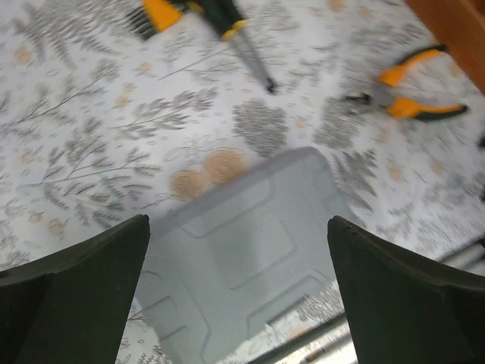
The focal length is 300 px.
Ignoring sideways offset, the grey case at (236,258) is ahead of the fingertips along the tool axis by 2.6 centimetres.
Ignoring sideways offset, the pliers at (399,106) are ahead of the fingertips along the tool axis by 19.1 centimetres.
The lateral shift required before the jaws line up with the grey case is 0.2 centimetres left.
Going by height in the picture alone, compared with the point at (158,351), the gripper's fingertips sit higher.
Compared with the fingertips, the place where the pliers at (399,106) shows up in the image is higher.
